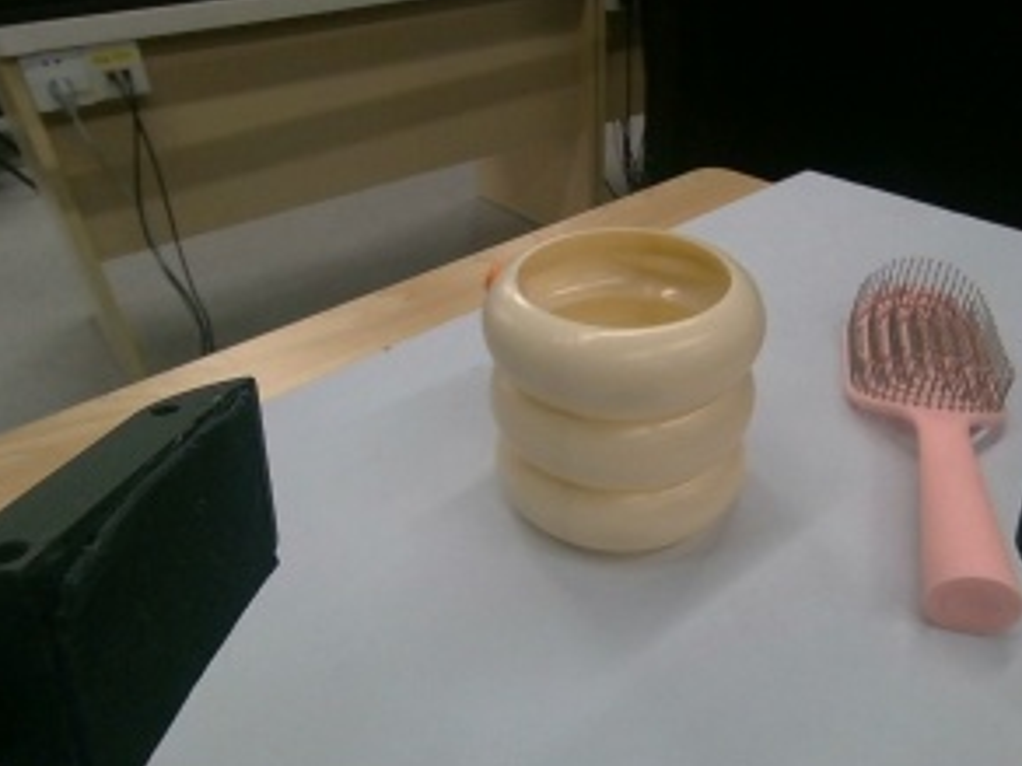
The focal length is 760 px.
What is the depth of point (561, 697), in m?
0.250
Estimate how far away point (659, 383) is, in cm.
24.8
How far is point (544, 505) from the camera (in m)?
0.292
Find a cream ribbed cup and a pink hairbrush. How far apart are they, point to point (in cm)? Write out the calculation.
Cream ribbed cup: pixel (603, 435), depth ≈ 26.3 cm
Pink hairbrush: pixel (925, 358), depth ≈ 37.2 cm
Gap across the image ≈ 16.7 cm
Depth gap = 37.2 - 26.3 = 10.9 cm
Distance = sqrt(gap across the image^2 + depth gap^2) = sqrt(16.7^2 + 10.9^2) = 19.9 cm
